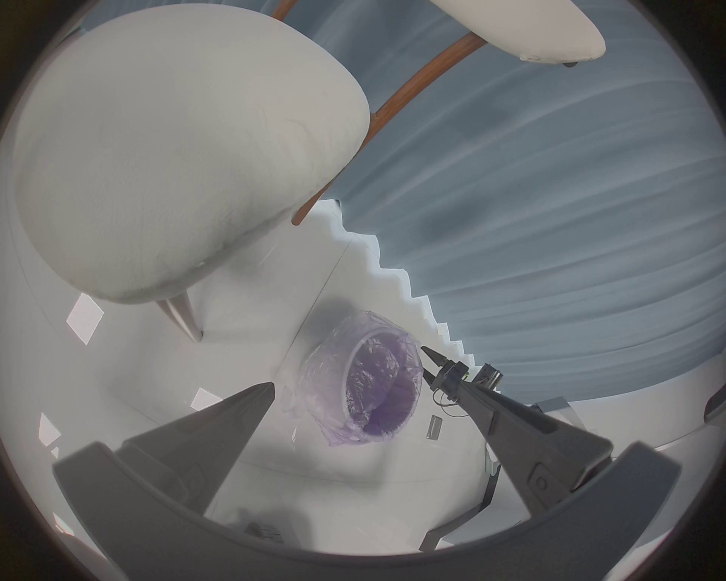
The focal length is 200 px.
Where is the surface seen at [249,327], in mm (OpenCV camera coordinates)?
(-276, 88, 433)

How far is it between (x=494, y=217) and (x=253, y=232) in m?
0.548

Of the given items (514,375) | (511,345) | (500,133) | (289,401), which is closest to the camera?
(500,133)

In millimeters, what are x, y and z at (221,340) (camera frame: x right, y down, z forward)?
(-323, 114, 383)

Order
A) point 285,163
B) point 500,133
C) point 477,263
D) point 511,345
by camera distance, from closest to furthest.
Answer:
point 285,163, point 500,133, point 477,263, point 511,345

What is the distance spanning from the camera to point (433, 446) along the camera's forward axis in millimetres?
782

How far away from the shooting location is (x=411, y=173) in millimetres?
440

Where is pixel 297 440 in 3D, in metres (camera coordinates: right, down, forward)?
(-0.173, 0.398, 0.428)

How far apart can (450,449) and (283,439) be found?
100.5cm

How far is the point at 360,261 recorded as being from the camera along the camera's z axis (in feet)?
2.364

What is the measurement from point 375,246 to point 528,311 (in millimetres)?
684

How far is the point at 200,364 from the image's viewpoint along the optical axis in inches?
13.33

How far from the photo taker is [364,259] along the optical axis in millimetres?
737

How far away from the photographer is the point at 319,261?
60.4 centimetres

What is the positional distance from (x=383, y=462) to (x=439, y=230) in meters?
0.832

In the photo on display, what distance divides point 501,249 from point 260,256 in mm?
733

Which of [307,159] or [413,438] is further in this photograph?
[413,438]

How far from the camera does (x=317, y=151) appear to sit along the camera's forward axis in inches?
4.58

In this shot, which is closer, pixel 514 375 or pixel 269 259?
pixel 269 259

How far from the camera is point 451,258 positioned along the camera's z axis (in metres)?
0.682

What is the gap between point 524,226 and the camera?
0.471m

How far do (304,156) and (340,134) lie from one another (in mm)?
68

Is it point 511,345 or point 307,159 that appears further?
point 511,345
